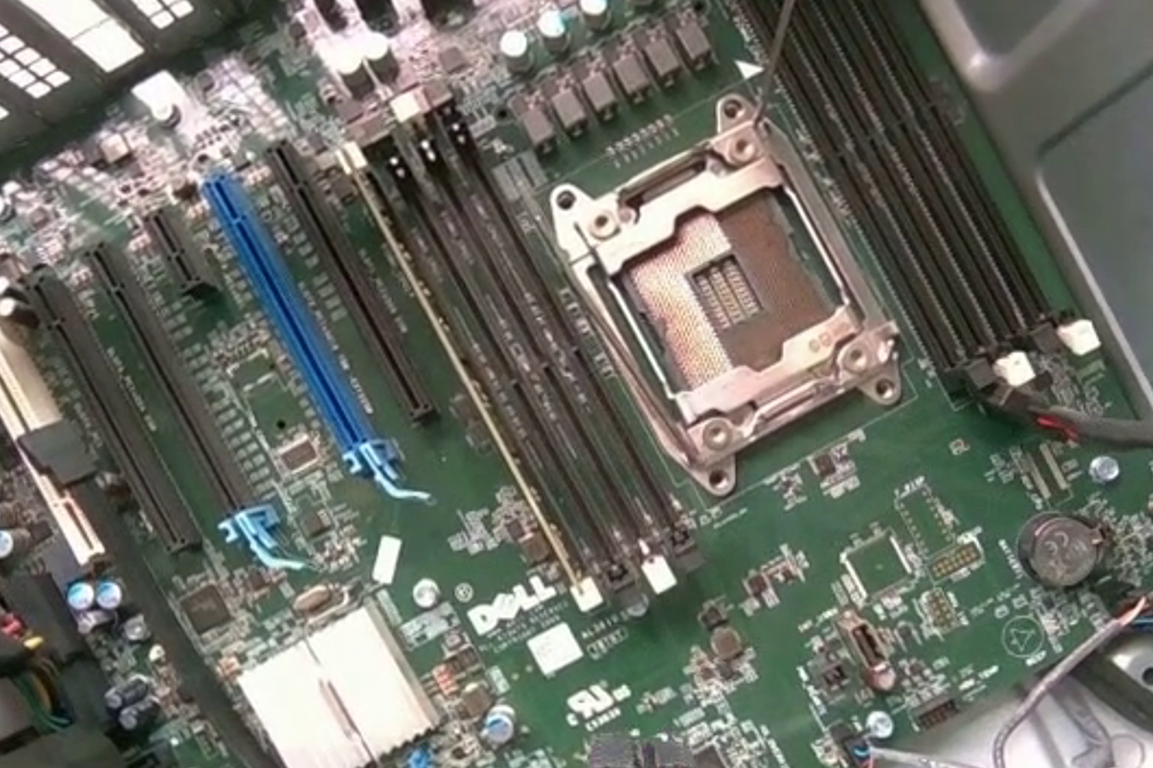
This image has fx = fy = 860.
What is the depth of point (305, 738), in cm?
25.0
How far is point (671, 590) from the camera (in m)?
0.259
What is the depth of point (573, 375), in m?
0.257
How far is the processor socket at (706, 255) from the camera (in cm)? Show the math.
Actual size: about 8.5 cm
Edges: (658, 165), (793, 419)
Size in the image = sqrt((793 - 658)^2 + (419 - 165)^2) = 288 px
Distance from the camera = focal length * actual size / size in the image = 860 * 8.5 / 288 = 25.4 cm
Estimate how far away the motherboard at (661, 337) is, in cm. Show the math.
Actual size: about 31.3 cm
Edges: (93, 649), (995, 155)
Size in the image = sqrt((995 - 93)^2 + (649 - 155)^2) = 1028 px
Distance from the camera = focal length * actual size / size in the image = 860 * 31.3 / 1028 = 26.2 cm
